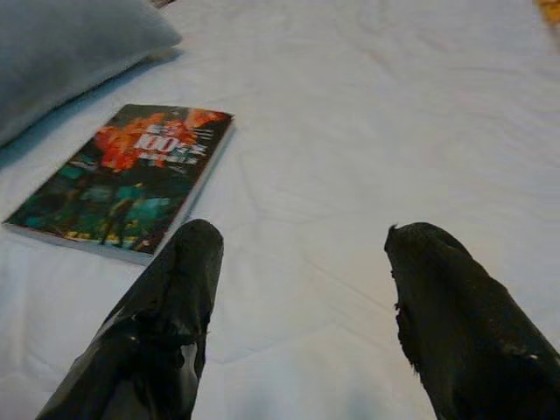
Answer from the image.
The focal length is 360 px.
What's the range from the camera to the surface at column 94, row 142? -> about 37.6 cm
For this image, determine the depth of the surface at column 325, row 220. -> about 31.5 cm
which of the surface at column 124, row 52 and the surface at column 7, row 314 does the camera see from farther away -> the surface at column 124, row 52
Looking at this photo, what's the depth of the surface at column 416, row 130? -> about 40.7 cm
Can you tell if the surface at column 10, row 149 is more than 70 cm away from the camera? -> no
